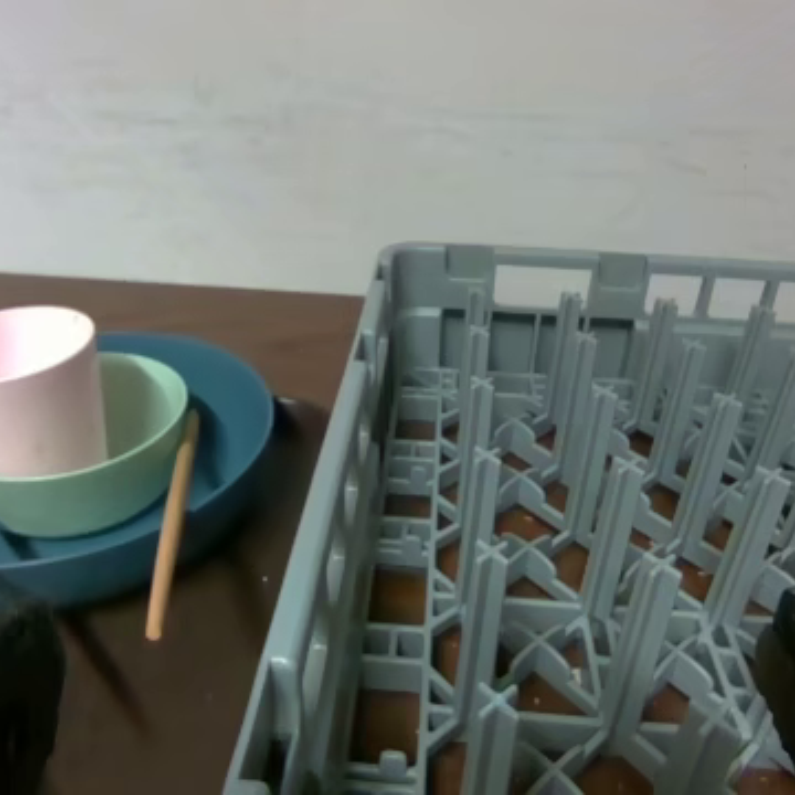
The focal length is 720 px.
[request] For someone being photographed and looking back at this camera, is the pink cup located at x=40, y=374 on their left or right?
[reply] Right
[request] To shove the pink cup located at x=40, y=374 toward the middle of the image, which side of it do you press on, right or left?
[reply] Left
